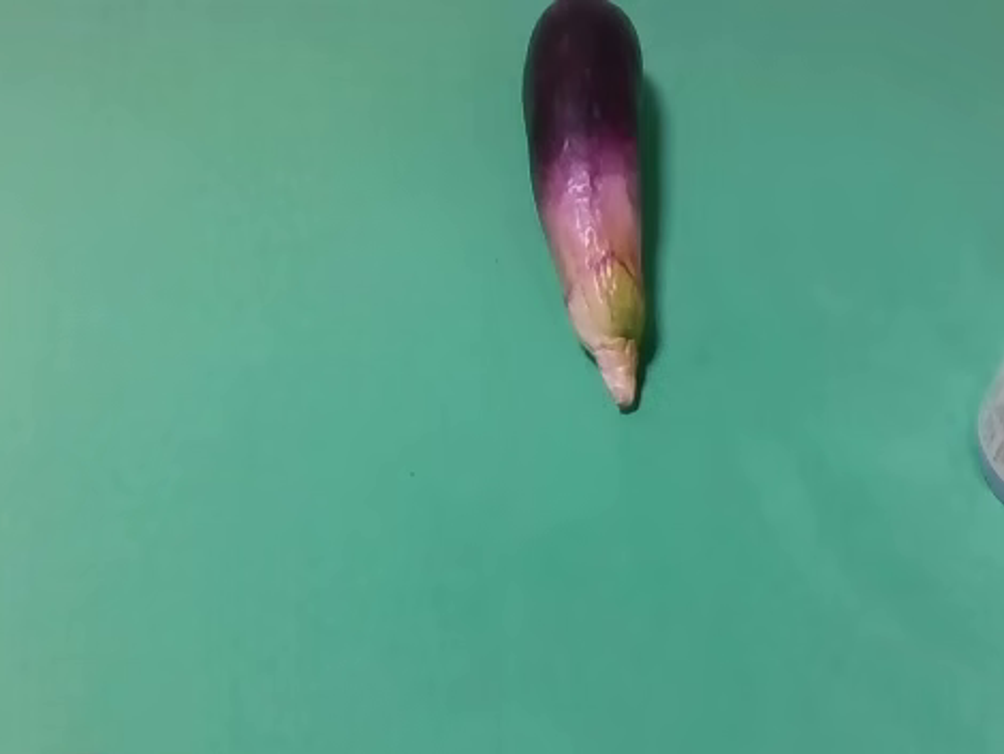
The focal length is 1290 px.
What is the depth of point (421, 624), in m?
0.382
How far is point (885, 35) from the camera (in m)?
0.537
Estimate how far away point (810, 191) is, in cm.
48.5
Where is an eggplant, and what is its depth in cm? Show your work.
Location: (582, 80)
Opposite edges: (538, 206), (640, 205)
Span in the image = √((640 - 538)² + (206 - 205)²) = 102 px
Real span ≈ 3.6 cm
Distance from the camera = focal length × real span / span in the image = 1290 × 3.6 / 102 = 45.5 cm
